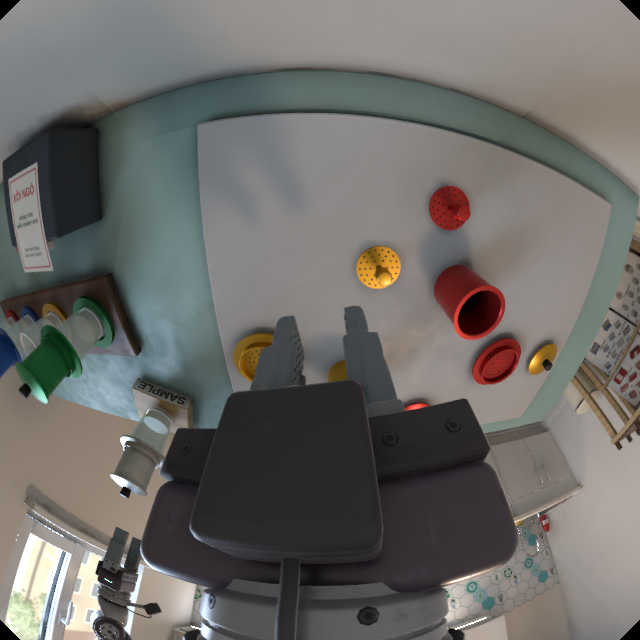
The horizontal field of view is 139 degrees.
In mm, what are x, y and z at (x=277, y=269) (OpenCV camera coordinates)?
(-40, -47, 241)

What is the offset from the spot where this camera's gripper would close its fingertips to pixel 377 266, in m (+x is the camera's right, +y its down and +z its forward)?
(0.050, -0.055, 0.074)

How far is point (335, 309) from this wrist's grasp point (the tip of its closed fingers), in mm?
106

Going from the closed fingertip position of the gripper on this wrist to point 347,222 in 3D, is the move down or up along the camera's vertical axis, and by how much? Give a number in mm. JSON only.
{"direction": "up", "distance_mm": 91}

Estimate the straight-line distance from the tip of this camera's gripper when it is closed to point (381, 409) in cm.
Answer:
8.2

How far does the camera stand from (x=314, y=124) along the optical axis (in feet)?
0.566

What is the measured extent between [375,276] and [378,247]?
28 millimetres

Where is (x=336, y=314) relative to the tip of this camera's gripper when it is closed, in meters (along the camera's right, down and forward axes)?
(0.015, -0.012, 0.107)

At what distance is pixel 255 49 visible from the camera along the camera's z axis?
0.381 ft

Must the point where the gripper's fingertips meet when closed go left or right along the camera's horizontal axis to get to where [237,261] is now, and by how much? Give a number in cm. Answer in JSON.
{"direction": "left", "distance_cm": 7.9}

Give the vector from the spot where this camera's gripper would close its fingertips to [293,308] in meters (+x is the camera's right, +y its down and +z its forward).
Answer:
(-0.028, -0.018, 0.104)

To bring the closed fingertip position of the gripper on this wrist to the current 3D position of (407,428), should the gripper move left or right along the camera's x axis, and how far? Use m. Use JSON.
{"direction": "right", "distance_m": 0.022}

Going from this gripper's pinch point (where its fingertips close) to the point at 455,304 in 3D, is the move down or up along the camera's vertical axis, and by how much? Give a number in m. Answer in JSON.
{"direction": "up", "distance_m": 0.019}

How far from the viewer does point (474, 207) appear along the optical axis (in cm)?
20.2

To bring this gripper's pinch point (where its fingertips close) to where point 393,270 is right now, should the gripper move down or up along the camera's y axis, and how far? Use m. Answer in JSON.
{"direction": "up", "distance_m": 0.052}

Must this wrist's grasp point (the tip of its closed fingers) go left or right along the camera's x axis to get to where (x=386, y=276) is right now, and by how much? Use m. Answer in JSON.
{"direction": "right", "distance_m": 0.053}

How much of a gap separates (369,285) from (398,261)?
0.036 metres

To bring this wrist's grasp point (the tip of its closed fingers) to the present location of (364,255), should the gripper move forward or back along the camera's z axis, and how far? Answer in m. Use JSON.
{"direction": "forward", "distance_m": 0.071}

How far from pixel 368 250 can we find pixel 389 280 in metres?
0.035

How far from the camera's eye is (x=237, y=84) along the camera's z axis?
15.8 cm
